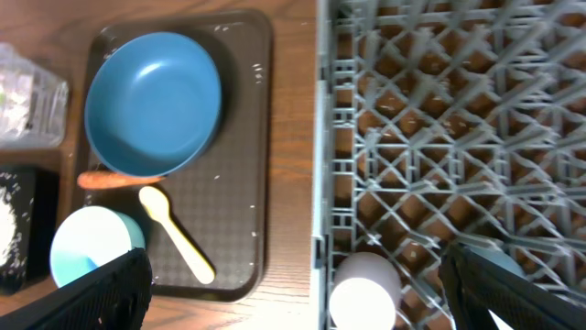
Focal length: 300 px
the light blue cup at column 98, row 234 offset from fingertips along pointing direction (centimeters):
26.7
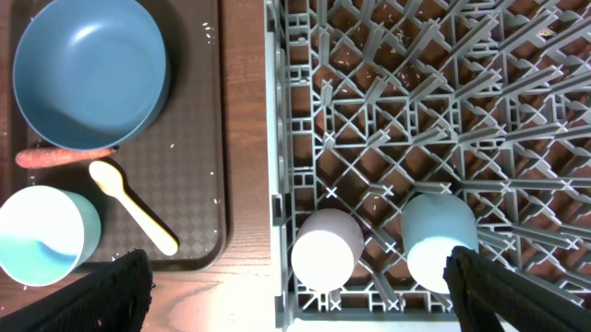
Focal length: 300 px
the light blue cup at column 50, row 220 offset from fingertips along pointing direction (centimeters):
25.7
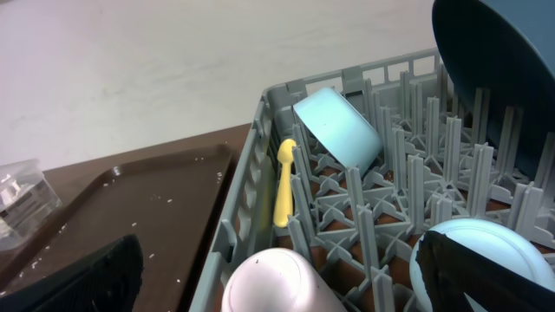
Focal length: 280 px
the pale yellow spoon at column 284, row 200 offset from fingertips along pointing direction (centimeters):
21.1
